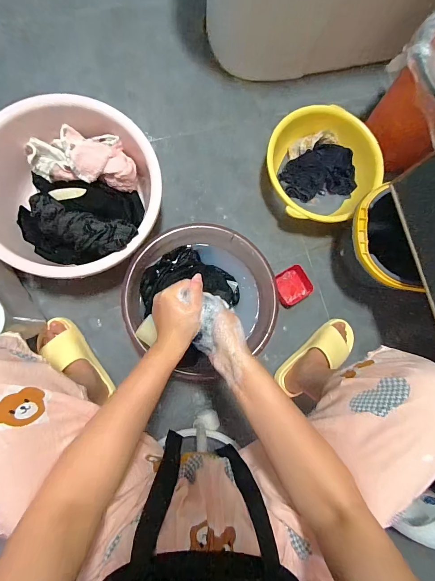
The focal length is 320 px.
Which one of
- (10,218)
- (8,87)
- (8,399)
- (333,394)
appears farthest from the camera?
(8,87)

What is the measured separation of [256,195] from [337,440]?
24.87 inches

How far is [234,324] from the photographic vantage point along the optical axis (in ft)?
1.45

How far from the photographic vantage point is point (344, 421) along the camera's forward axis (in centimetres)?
39.3

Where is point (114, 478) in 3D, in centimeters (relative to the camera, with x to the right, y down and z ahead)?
(-11.7, 21.6, 35.7)

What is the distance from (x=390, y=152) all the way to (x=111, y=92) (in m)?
0.73

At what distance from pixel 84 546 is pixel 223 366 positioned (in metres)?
0.24

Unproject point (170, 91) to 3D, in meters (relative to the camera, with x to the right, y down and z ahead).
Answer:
(-0.121, -0.520, 0.848)

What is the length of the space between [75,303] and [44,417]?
1.498 ft

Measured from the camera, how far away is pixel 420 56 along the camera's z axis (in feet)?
2.07

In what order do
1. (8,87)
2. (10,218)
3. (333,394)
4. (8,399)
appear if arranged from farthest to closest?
1. (8,87)
2. (10,218)
3. (333,394)
4. (8,399)

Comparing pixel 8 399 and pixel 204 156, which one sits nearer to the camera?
pixel 8 399

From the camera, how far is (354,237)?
0.69m

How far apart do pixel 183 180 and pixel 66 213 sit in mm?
305

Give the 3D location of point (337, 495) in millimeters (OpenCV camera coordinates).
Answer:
(130, 222, 331)

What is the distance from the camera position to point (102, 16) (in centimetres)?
86.7

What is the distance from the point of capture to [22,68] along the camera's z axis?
2.759 ft

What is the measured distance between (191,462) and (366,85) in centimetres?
98.8

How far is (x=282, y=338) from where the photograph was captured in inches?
32.09

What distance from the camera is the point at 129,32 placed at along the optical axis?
0.86 metres

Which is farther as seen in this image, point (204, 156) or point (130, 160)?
point (204, 156)

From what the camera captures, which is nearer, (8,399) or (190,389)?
(8,399)

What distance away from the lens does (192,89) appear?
850 mm
